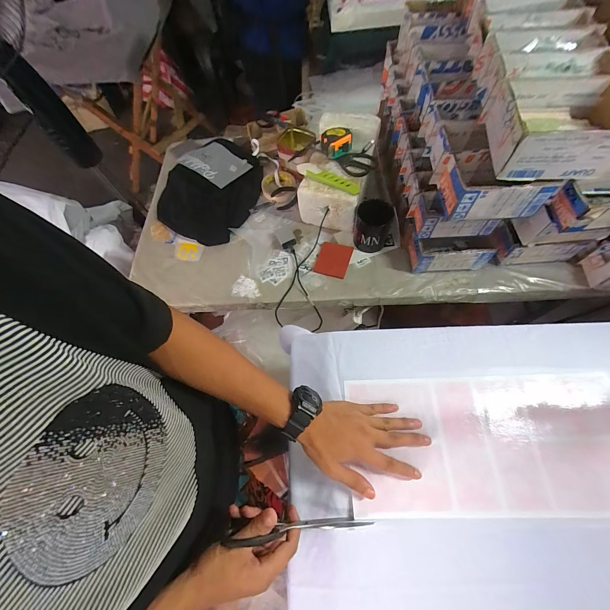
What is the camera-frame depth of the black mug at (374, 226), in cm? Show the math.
Opposite edges: (373, 198), (373, 253)
Physical size parallel to the image plane: about 12.7 cm
Size in the image = 253 - 198 = 55 px
Focal length: about 290 px
Depth = focal length * physical size / size in the image = 290 * 12.7 / 55 = 67.0 cm
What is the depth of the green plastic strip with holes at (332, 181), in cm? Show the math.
Opposite edges: (306, 171), (359, 191)
Physical size parallel to the image plane: about 13.0 cm
Size in the image = sqrt((359 - 306)^2 + (191 - 171)^2) = 57 px
Depth = focal length * physical size / size in the image = 290 * 13.0 / 57 = 66.1 cm
